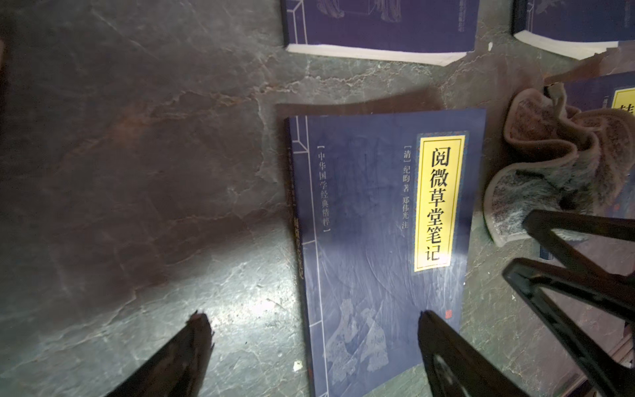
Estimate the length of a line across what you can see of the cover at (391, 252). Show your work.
Actual span ≈ 19.1 cm
Endpoints: (386, 114), (397, 375)
Span in pixels = √((397 − 386)² + (375 − 114)²) = 261 px
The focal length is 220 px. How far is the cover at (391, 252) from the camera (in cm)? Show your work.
Distance from the camera = focal length × actual span / span in pixels = 220 × 19.1 / 261 = 16.1 cm
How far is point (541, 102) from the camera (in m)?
0.221
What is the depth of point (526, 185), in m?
0.210
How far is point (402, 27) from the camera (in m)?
0.141
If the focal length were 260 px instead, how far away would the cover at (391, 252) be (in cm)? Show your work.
Distance from the camera = focal length × actual span / span in pixels = 260 × 19.1 / 261 = 19.0 cm
